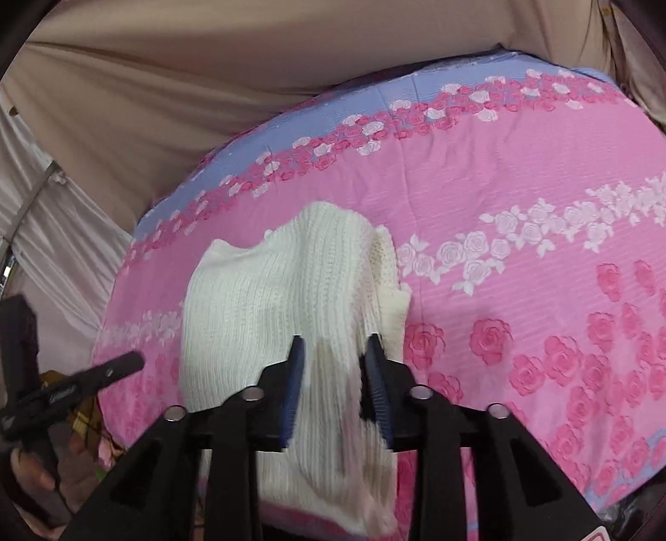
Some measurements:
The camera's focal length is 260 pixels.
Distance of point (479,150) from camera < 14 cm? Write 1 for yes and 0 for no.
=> 0
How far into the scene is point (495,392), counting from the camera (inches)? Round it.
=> Approximately 6 in
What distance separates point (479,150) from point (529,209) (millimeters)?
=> Approximately 110 mm
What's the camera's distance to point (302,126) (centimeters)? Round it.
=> Approximately 49 cm
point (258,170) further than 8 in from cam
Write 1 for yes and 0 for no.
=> 1
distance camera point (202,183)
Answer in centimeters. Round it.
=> Approximately 59 cm
